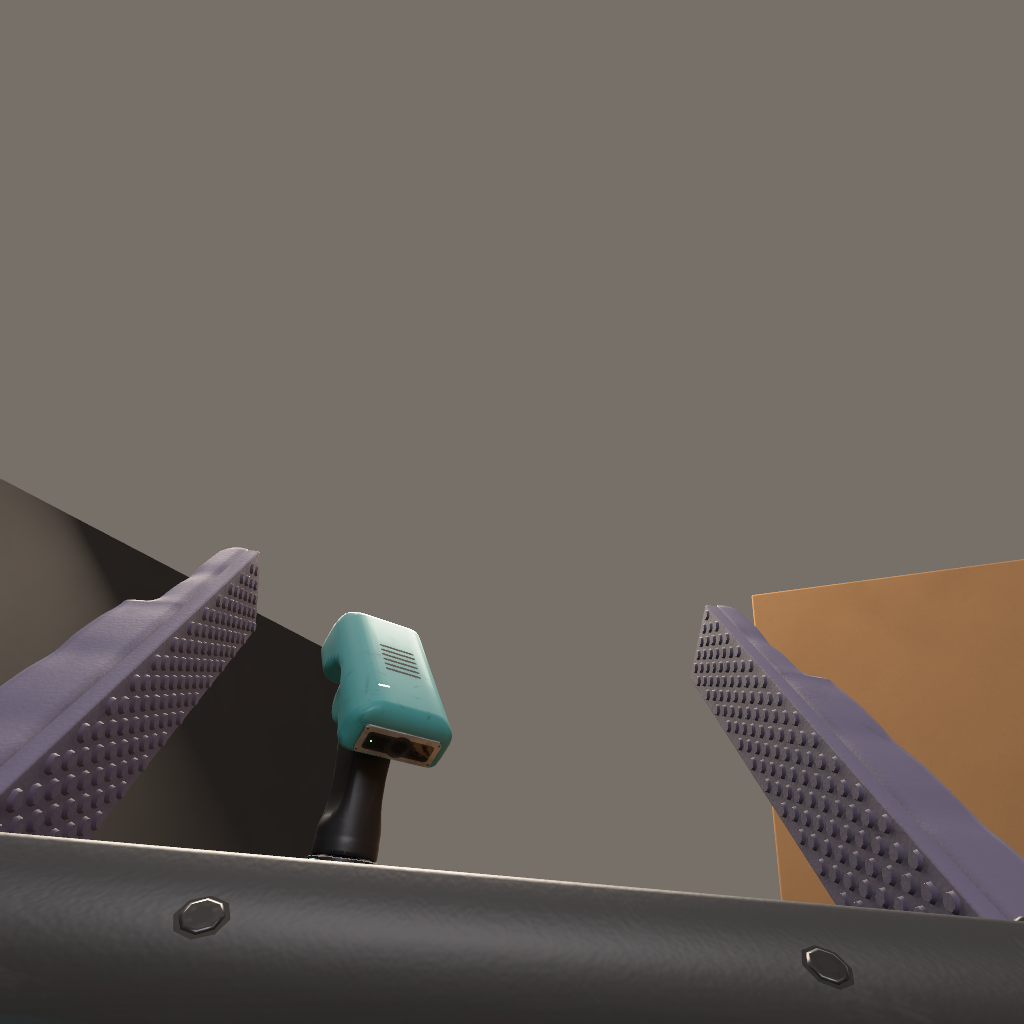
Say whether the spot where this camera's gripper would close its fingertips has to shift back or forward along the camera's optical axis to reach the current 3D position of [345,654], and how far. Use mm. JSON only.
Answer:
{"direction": "forward", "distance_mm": 497}

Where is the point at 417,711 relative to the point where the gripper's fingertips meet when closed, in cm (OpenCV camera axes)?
(-7.9, 15.4, 44.3)

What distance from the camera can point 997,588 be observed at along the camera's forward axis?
5.765 ft

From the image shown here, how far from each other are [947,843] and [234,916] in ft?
0.335

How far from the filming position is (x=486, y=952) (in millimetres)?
63

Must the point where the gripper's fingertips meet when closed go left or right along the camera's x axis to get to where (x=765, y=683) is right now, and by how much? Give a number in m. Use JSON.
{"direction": "right", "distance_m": 0.067}

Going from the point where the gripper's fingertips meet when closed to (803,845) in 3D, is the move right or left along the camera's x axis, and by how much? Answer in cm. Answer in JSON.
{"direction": "right", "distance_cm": 6.6}

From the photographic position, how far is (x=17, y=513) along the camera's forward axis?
2.509 m

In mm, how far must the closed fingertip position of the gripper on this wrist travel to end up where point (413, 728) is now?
476

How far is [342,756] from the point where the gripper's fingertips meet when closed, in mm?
552

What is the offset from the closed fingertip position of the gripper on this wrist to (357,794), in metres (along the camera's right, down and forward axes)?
(-0.135, 0.232, 0.447)

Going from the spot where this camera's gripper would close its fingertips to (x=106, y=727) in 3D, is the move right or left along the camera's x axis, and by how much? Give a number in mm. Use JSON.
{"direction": "left", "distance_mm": 59}

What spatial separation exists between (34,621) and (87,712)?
290.3 cm

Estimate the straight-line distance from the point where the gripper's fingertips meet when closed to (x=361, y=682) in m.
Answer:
0.487

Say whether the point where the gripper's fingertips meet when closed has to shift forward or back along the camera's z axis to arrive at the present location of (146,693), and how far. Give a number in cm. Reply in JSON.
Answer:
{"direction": "back", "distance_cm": 7.4}

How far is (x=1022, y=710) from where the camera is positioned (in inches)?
63.30

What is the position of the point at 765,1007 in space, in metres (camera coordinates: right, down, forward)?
(0.022, 0.044, 0.062)

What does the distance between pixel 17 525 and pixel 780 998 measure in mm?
3021

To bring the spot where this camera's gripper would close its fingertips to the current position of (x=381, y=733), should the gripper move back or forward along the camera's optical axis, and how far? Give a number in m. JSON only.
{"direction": "forward", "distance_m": 0.425}

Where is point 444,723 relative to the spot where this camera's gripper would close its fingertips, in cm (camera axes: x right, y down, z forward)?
(-5.5, 16.8, 45.4)
